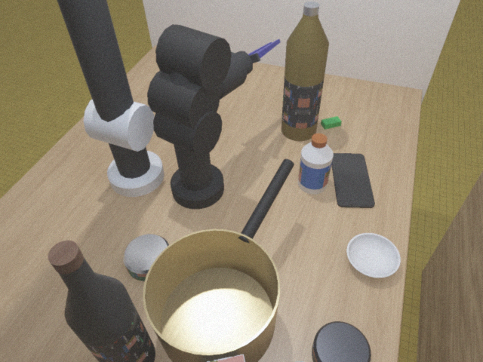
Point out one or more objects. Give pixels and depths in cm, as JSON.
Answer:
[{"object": "pot", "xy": [216, 290], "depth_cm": 69.1}, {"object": "phone", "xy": [352, 181], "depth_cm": 85.4}]

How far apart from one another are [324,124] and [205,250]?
47.6 cm

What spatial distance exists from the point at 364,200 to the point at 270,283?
29.9 centimetres

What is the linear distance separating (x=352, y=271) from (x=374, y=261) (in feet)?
0.154

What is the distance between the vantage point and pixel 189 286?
698mm

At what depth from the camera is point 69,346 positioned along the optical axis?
0.636 metres

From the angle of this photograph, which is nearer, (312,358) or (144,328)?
(144,328)

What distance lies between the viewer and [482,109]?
2424 mm

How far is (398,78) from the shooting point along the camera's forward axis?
1.092 metres

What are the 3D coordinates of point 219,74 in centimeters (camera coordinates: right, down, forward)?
(-3.6, -17.9, 66.3)

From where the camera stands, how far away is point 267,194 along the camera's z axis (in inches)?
26.53

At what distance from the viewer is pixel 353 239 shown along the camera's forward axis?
734 mm

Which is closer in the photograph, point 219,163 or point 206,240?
point 206,240

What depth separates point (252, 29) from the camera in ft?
3.746

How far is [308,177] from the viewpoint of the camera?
812mm

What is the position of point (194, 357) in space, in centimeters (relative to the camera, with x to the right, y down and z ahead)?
(-6.2, 23.3, 52.1)

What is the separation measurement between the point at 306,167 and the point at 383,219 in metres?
0.187

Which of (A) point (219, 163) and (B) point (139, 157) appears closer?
(B) point (139, 157)
